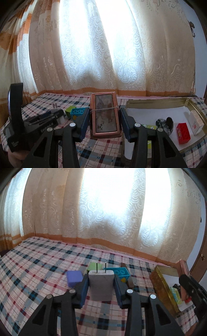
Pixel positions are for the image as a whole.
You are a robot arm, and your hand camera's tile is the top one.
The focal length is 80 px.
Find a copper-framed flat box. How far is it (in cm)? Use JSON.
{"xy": [105, 116], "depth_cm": 10.3}
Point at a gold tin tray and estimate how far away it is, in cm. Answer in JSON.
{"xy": [152, 102], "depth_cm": 24.5}
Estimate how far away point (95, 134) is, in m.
0.09
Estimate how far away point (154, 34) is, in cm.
22.3
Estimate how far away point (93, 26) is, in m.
0.27
